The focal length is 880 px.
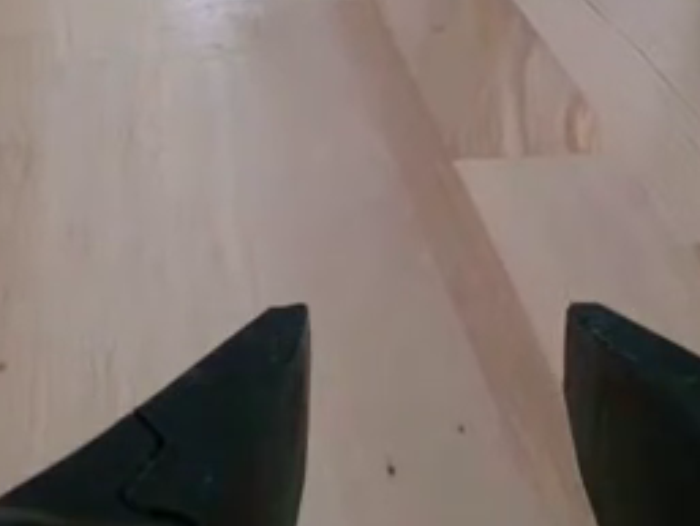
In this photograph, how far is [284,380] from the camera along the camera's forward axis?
8.8cm

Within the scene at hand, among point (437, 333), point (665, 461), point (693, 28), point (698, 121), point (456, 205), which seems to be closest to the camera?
point (665, 461)

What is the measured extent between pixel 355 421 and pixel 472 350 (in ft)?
0.094

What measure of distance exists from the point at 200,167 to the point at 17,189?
39 mm

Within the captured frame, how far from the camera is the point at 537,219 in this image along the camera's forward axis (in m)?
0.200

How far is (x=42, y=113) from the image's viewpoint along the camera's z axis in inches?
8.17

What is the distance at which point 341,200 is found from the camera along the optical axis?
0.197 metres

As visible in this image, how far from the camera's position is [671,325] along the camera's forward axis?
18.1 cm

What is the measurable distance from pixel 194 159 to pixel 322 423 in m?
0.076

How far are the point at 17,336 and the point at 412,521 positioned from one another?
0.253 ft

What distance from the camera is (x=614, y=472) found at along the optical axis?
0.091 m

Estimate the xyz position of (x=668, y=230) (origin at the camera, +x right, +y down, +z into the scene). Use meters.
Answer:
(0.073, -0.008, 0.202)

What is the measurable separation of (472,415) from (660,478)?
3.11 inches

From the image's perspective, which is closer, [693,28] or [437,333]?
[437,333]

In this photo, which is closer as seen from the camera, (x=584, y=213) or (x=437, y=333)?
(x=437, y=333)

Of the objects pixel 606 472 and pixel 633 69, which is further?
pixel 633 69

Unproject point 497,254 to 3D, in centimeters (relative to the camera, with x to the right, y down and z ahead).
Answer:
(3.2, -0.2, 19.0)

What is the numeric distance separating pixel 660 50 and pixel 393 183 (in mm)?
114

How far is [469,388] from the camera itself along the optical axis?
0.164m

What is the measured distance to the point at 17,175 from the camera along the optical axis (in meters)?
0.191

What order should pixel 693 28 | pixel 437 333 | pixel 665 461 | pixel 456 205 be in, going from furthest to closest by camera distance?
1. pixel 693 28
2. pixel 456 205
3. pixel 437 333
4. pixel 665 461

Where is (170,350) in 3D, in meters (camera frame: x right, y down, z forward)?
(-0.033, 0.016, 0.162)

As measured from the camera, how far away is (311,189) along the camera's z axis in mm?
199
